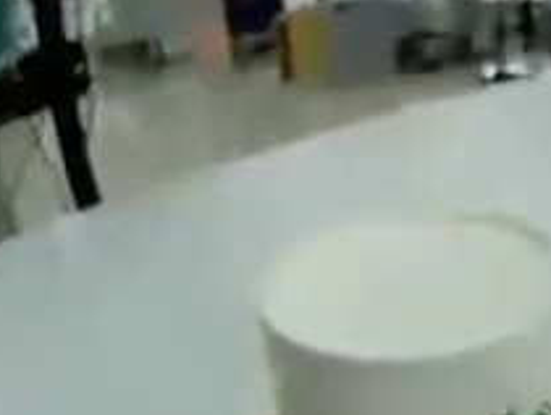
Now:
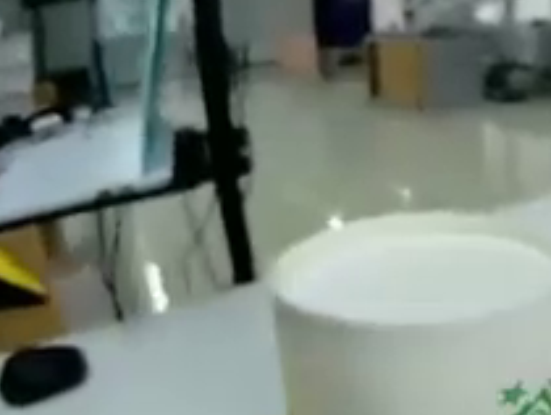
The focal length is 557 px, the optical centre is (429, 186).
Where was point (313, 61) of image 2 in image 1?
[225, 50]
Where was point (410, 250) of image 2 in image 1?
moved
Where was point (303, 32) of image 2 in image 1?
[214, 21]
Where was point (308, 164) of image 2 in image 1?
[222, 148]
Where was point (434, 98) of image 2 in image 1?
[347, 72]
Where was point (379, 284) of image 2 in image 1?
moved
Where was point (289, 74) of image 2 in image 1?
[203, 67]
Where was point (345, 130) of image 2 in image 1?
[260, 112]
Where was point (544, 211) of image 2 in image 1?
[433, 116]
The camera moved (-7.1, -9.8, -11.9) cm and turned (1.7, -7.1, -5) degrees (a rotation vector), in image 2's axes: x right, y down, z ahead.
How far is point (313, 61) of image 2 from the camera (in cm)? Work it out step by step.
Match in image 1: (225, 50)
Lens distortion: too large to triangulate
Depth ≈ 610.2 cm
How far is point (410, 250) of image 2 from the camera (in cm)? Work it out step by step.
Match in image 1: it moved, so can't triangulate
Depth ≈ 9.5 cm
